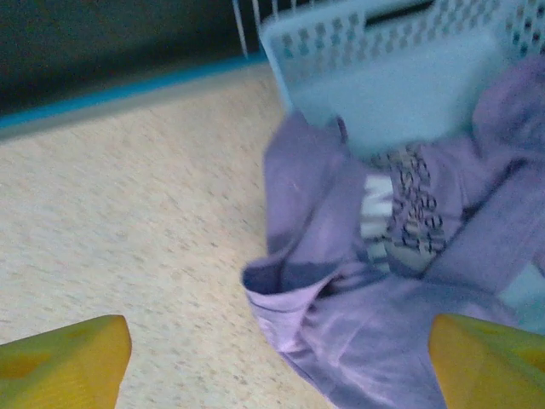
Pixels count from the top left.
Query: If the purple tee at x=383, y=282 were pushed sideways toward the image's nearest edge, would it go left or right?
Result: Right
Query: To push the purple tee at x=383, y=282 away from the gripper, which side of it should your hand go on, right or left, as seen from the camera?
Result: Left
